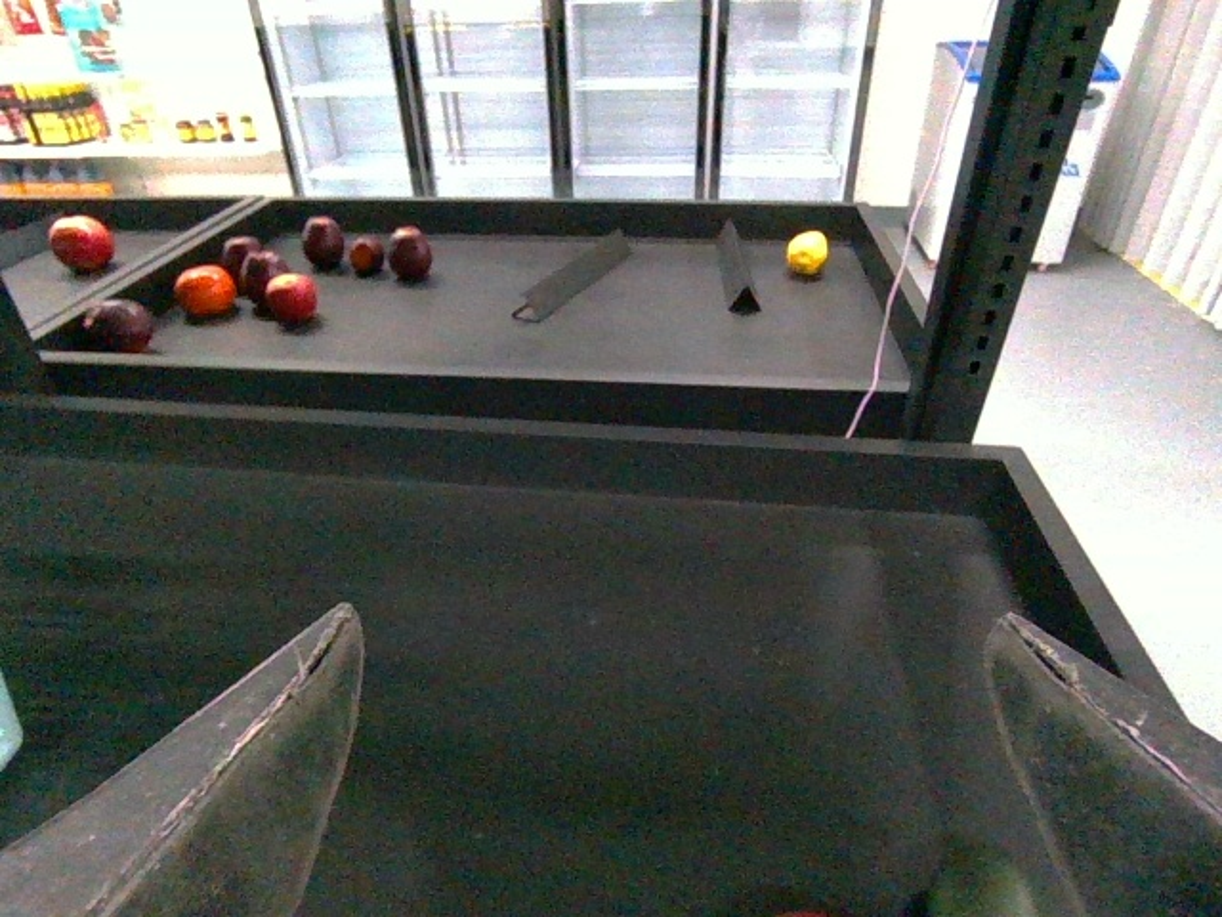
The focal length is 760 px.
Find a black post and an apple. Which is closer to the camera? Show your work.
Black post: pixel (1045, 42), depth ~ 56.7 cm
Apple: pixel (83, 243), depth ~ 134.5 cm
Compare the depths: 56.7 < 134.5
Answer: black post
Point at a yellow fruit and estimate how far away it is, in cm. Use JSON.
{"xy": [808, 247], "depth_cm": 131.1}
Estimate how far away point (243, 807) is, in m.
0.073
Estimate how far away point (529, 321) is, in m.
1.166
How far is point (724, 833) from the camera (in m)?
0.492
